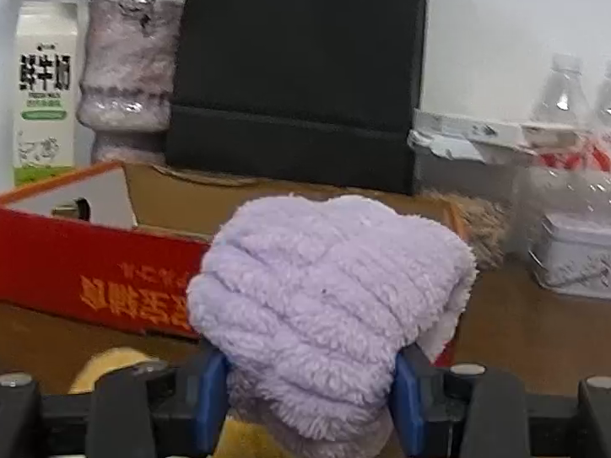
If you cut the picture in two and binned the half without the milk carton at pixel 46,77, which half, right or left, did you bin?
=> right
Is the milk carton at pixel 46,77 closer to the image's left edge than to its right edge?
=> yes
